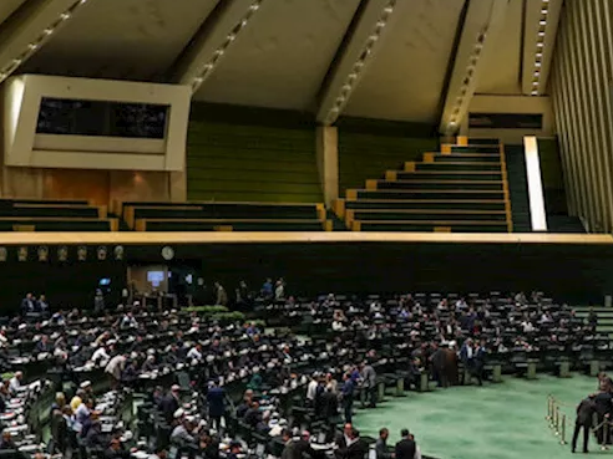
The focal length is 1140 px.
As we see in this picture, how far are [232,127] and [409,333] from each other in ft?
46.9

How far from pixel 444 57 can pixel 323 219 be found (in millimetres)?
7413

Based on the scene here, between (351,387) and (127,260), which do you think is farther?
(127,260)

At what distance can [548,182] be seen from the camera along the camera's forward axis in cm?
4337

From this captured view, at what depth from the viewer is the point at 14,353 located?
23364 mm

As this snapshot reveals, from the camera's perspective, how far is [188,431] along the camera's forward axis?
16.3m

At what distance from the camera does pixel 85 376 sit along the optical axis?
21.5 m

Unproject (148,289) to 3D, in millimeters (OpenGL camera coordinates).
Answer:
(-4388, -1696, -33372)

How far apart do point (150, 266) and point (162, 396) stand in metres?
15.2

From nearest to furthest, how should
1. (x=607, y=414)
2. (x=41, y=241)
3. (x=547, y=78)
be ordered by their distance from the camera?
(x=607, y=414) → (x=41, y=241) → (x=547, y=78)

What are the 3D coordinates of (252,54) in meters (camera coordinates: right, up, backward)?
(-1.66, 5.56, -36.86)

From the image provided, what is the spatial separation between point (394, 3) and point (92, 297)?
12.8 m

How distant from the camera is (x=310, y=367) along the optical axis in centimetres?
2441

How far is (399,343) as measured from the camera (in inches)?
1080

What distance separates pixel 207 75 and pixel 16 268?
975 centimetres

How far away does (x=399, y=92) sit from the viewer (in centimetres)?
4184

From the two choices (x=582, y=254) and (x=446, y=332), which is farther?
(x=582, y=254)

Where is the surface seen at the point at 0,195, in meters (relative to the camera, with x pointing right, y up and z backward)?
(-8.57, 0.95, -34.08)

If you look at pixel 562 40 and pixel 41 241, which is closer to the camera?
pixel 41 241

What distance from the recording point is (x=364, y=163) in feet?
141

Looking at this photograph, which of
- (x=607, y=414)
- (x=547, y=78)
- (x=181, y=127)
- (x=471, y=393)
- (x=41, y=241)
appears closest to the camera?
(x=607, y=414)

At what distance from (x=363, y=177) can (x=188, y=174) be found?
7.02 m

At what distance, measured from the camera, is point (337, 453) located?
52.1 ft
